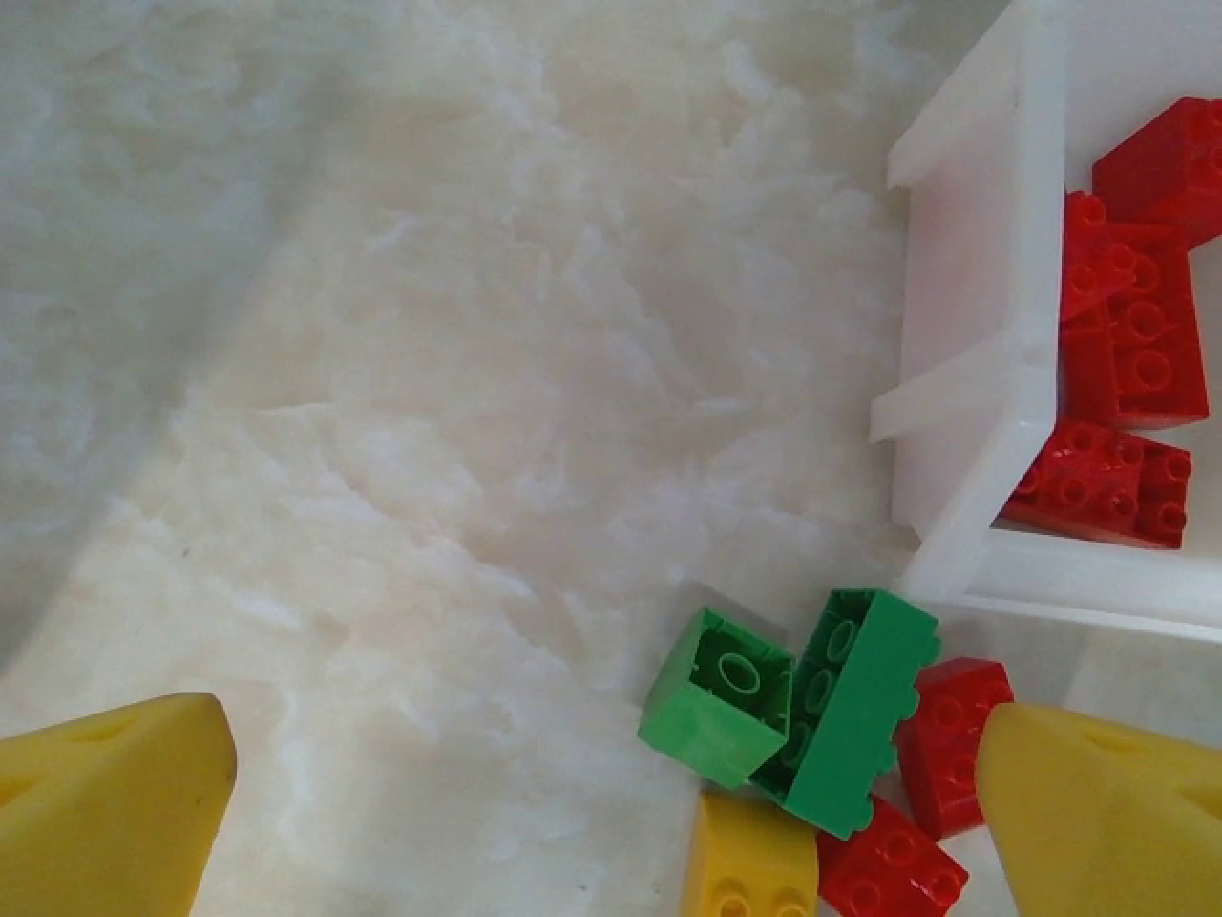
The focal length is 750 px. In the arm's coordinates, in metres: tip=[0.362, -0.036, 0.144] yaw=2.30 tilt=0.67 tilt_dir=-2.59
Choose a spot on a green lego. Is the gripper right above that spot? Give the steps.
Green lego: at (715, 715)
Spot straight below the gripper: (537, 670)
Gap right in the image: about 0.045 m
Gap up in the image: about -0.009 m
Image right, in the arm's axes = (cos(yaw), sin(yaw)) = (cos(2.30), sin(2.30)) = (-0.666, 0.746)
Image up, in the arm's axes = (-sin(yaw), cos(yaw)) = (-0.746, -0.666)
Move = gap right * image right + gap up * image up = 0.045 * (-0.666, 0.746) + (-0.009) * (-0.746, -0.666) = (-0.023, 0.040) m
New position = tip + move = (0.362, -0.036) + (-0.023, 0.040) = (0.339, 0.004) m
Distance to move = sqrt((-0.023)^2 + 0.040^2) = 0.046 m
Lined up (within 0.02 m)? 0.046 >= 0.02, so no
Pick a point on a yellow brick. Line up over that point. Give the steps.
Yellow brick: at (753, 860)
Spot straight below the gripper: (537, 670)
Gap right in the image: about 0.057 m
Gap up in the image: about -0.048 m
Image right, in the arm's axes = (cos(yaw), sin(yaw)) = (cos(2.30), sin(2.30)) = (-0.666, 0.746)
Image up, in the arm's axes = (-sin(yaw), cos(yaw)) = (-0.746, -0.666)
Move = gap right * image right + gap up * image up = 0.057 * (-0.666, 0.746) + (-0.048) * (-0.746, -0.666) = (-0.002, 0.074) m
New position = tip + move = (0.362, -0.036) + (-0.002, 0.074) = (0.360, 0.038) m
Distance to move = sqrt((-0.002)^2 + 0.074^2) = 0.074 m
Already lined up (within 0.02 m)? 0.074 >= 0.02, so no
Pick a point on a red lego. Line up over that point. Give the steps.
Red lego: at (888, 870)
Spot straight below the gripper: (537, 670)
Gap right in the image: about 0.095 m
Gap up in the image: about -0.051 m
Image right, in the arm's axes = (cos(yaw), sin(yaw)) = (cos(2.30), sin(2.30)) = (-0.666, 0.746)
Image up, in the arm's axes = (-sin(yaw), cos(yaw)) = (-0.746, -0.666)
Move = gap right * image right + gap up * image up = 0.095 * (-0.666, 0.746) + (-0.051) * (-0.746, -0.666) = (-0.025, 0.105) m
New position = tip + move = (0.362, -0.036) + (-0.025, 0.105) = (0.337, 0.069) m
Distance to move = sqrt((-0.025)^2 + 0.105^2) = 0.108 m
Already lined up (within 0.02 m)? 0.108 >= 0.02, so no
